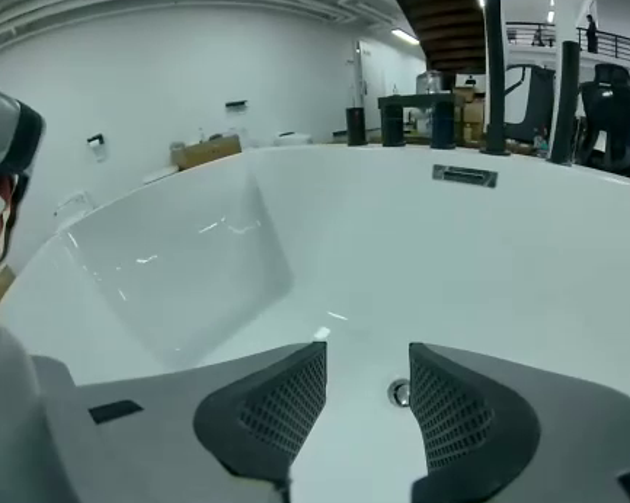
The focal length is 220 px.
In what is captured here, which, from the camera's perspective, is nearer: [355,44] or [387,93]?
[355,44]

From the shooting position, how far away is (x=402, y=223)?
1.333 ft

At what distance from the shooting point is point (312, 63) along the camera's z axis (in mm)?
3000

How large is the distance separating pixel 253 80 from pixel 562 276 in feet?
11.90

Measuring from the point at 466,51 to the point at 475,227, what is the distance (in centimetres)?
457.3

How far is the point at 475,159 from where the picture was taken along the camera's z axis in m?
0.27

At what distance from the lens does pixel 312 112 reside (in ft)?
11.07

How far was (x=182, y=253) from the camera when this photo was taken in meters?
0.63

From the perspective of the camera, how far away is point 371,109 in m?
4.13

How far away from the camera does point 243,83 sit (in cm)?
255.4

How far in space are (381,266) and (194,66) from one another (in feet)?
10.64

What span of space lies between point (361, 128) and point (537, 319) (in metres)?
0.52

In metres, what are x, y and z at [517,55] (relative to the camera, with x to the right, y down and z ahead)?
(5.582, -5.822, 3.304)

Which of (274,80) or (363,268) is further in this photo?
(274,80)

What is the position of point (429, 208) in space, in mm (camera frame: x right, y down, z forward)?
(203, -76, 353)

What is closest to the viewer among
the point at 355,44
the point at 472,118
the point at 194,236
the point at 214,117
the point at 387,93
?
the point at 194,236

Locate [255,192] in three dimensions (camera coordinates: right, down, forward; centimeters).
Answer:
(-20.8, -19.8, 75.2)

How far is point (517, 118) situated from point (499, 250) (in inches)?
121.49

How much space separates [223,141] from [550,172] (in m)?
2.39

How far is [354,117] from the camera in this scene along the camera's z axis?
416 millimetres

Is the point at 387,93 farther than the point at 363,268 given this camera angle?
Yes

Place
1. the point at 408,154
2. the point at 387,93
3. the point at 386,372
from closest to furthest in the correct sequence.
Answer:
the point at 408,154
the point at 386,372
the point at 387,93

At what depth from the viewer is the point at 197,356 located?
0.62 m
